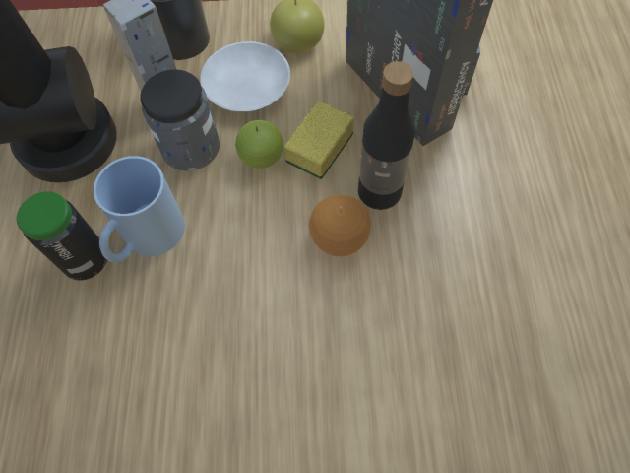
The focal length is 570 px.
| depth of the mug seen at (x=131, y=195) | 75 cm |
| depth of the spot at pixel (x=379, y=34) | 76 cm |
| depth of the sponge seen at (x=319, y=140) | 78 cm |
| depth of the bottle seen at (x=387, y=140) | 64 cm |
| depth of the spot at pixel (x=227, y=326) | 70 cm |
| depth of the spot at pixel (x=524, y=294) | 71 cm |
| the jar seen at (x=180, y=119) depth estimate | 70 cm |
| farthest of the spot at pixel (x=165, y=228) and the spot at pixel (x=253, y=96) | the spot at pixel (x=253, y=96) |
